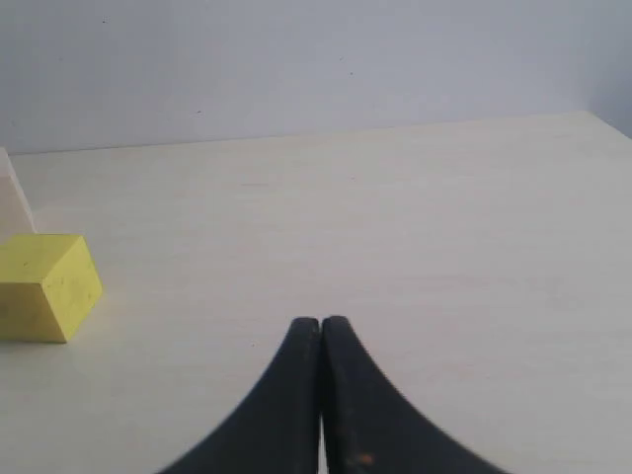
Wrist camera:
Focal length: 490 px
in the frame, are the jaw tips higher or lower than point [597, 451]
higher

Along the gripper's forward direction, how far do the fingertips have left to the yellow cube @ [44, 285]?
around 8.4 in

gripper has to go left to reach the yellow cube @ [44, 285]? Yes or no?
yes

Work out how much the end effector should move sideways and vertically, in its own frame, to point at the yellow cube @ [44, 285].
7.5 in to the left; 3.7 in down

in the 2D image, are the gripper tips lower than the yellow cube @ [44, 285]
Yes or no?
yes

